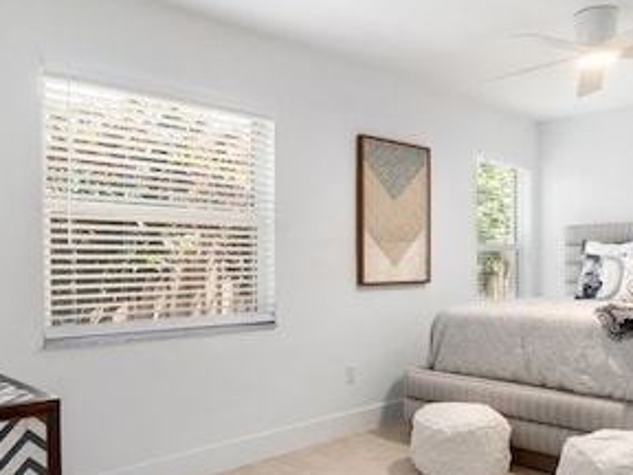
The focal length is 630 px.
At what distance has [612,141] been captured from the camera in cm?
536

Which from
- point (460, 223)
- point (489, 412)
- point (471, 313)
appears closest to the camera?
point (489, 412)

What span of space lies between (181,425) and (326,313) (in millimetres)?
1162

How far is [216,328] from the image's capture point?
10.7ft

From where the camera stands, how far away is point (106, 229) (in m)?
2.93

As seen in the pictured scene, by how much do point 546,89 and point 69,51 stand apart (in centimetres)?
337

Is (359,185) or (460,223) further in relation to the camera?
(460,223)

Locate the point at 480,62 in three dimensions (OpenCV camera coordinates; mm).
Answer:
(1050, -1113, 4115)

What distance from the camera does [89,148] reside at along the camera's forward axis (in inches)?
113

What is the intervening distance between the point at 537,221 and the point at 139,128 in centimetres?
396

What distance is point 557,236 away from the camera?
5.68m

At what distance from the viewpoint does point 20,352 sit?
8.52ft

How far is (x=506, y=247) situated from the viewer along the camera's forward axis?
5516 millimetres

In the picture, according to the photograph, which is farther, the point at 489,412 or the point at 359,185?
the point at 359,185

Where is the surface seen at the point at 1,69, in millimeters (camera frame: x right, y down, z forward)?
(-1294, -684, 2605)

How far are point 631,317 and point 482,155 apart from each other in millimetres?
2364

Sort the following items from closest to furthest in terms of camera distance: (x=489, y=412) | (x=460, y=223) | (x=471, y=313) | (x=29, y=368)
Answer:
(x=29, y=368) → (x=489, y=412) → (x=471, y=313) → (x=460, y=223)

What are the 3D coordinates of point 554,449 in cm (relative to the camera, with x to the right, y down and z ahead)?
(119, 106, 311)

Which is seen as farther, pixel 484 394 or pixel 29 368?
pixel 484 394

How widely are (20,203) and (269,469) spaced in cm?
181

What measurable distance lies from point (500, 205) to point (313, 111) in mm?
2360

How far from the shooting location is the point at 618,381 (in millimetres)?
3000

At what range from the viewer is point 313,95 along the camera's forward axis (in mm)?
3857
